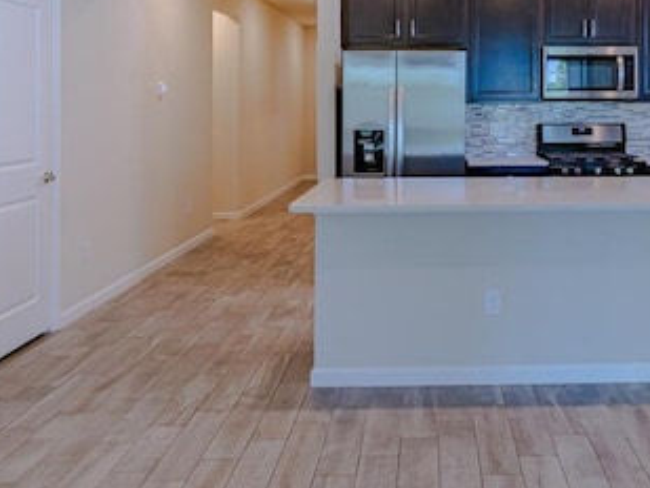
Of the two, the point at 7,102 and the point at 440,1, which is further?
the point at 440,1

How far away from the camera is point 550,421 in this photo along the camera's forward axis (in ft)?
10.8

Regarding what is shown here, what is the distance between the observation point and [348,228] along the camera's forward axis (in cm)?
374

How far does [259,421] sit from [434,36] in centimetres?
361

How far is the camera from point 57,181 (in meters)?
5.00

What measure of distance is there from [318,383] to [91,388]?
110cm

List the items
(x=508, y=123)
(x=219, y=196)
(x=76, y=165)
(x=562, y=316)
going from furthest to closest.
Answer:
(x=219, y=196)
(x=508, y=123)
(x=76, y=165)
(x=562, y=316)

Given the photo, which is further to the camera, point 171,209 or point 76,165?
point 171,209

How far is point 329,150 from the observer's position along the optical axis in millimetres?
5827

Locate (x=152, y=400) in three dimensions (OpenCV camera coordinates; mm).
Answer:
(-769, 706, 3828)

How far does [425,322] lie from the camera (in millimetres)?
3781

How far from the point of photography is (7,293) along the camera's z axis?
4551 millimetres

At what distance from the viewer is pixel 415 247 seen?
3.72 metres

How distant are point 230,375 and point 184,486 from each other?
1170 mm

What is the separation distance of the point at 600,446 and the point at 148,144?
4.49m

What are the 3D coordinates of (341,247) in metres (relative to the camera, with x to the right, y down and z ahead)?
(0.09, 0.01, 3.76)

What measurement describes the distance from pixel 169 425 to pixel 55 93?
2.36 metres

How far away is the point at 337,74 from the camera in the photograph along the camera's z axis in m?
5.87

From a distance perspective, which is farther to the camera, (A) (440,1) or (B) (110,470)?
(A) (440,1)

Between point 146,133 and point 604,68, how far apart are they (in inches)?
145

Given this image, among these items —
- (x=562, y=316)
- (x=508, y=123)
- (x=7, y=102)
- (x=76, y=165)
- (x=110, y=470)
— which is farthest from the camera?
(x=508, y=123)

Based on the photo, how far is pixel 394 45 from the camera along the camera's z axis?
6.02 m

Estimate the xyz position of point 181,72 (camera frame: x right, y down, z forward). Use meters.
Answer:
(-1.26, -1.55, 7.11)
